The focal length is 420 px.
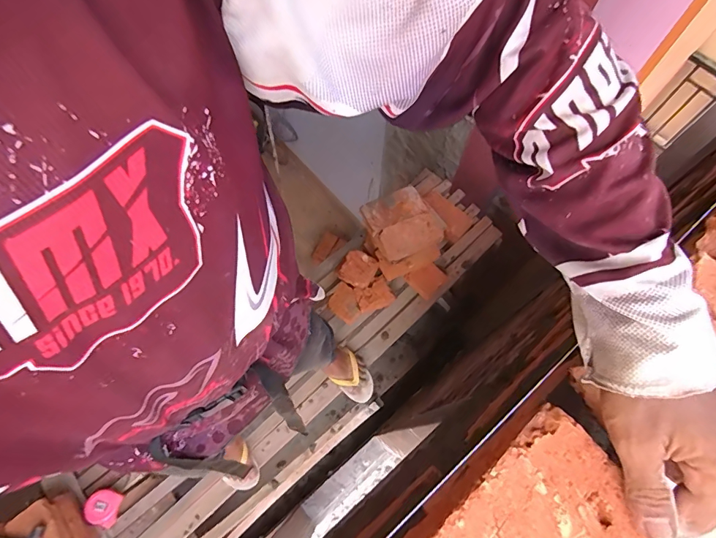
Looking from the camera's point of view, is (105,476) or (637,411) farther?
(105,476)

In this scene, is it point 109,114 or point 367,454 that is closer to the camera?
point 109,114

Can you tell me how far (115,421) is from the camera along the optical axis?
1.016 ft

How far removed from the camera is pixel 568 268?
0.912 feet

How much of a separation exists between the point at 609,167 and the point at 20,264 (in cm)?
29.3

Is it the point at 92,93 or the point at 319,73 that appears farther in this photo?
the point at 319,73

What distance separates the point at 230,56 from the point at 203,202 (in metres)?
0.076

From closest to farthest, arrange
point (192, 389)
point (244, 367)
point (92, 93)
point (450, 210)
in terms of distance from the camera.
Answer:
point (92, 93)
point (192, 389)
point (244, 367)
point (450, 210)

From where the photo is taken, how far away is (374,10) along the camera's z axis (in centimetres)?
22.7

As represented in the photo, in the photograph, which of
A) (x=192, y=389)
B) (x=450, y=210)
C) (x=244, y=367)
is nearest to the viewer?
(x=192, y=389)

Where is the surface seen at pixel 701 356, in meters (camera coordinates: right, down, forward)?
(0.197, 0.050, 0.239)

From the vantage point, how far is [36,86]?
14.4 centimetres

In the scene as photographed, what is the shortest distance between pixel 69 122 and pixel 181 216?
68mm

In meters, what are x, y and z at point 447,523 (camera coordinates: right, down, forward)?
(0.055, 0.154, 0.252)

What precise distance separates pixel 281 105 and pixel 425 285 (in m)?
1.192

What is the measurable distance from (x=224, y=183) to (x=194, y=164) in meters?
0.026

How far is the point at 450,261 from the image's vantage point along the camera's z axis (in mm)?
1582

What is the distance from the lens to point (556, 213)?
27.3cm

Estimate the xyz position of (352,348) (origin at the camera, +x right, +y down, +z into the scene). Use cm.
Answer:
(-1.8, 27.6, 144.6)

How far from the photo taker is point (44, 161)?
0.151 metres

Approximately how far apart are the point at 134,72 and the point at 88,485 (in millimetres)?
1508

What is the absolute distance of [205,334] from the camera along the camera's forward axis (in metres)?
0.298

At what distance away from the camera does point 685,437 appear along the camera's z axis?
23.5cm
